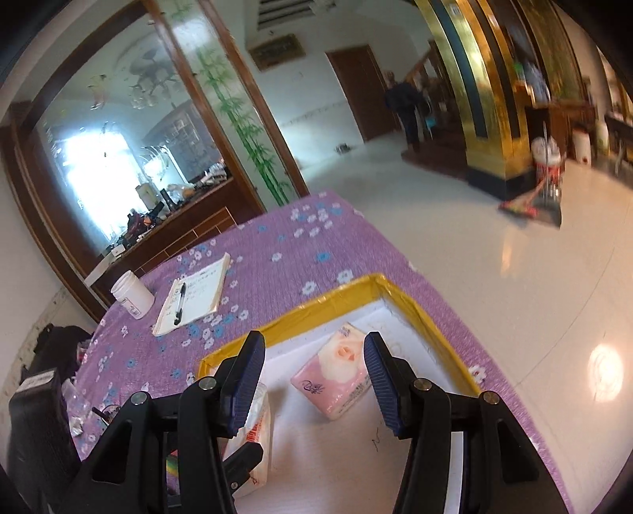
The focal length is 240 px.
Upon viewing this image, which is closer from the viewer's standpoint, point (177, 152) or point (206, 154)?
point (177, 152)

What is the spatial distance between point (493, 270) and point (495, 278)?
6.3 cm

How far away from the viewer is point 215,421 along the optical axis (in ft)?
0.195

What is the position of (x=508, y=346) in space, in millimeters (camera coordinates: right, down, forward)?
(848, 318, 758)

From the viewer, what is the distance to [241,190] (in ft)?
3.642

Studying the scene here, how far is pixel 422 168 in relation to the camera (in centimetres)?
234.5

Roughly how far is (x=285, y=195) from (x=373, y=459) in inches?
52.79

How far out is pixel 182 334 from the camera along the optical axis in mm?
383

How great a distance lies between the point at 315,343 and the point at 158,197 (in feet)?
4.458

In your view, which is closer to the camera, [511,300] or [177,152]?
[511,300]

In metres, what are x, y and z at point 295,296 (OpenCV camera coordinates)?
(-0.024, 0.034, 0.343)

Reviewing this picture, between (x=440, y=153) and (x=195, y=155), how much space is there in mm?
3880

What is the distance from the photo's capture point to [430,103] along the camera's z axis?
2446 millimetres

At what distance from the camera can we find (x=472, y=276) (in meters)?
1.114

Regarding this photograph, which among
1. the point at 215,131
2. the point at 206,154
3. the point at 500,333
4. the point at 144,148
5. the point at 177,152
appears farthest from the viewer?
the point at 206,154

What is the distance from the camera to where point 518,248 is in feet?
3.493

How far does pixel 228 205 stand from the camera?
3.690ft

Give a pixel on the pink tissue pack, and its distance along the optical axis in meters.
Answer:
(336, 375), 0.187 meters
